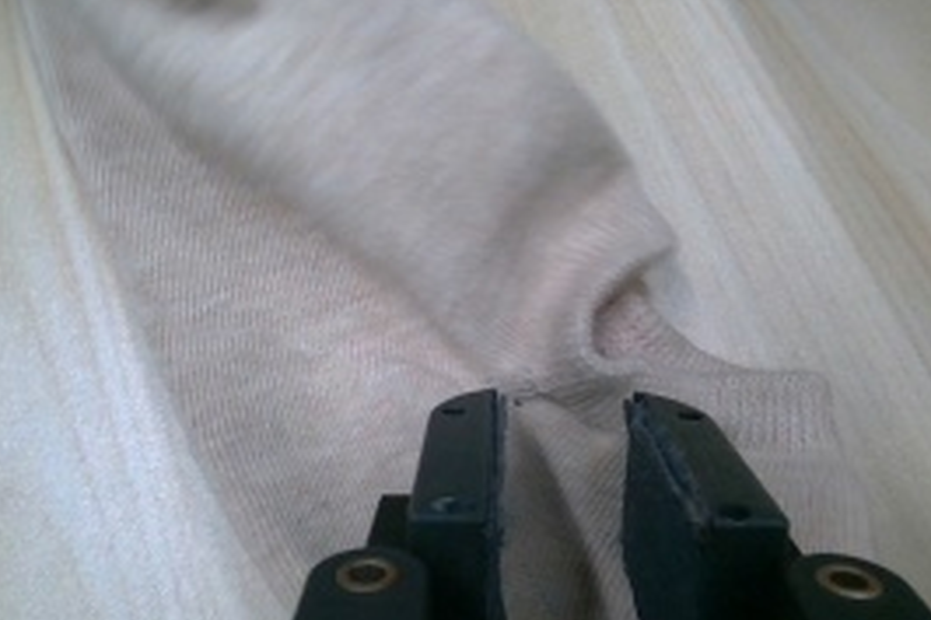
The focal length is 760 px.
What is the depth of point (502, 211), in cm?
11.5
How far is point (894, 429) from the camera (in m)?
0.119
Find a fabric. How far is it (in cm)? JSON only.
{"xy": [379, 229], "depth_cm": 11.2}
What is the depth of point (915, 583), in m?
0.111
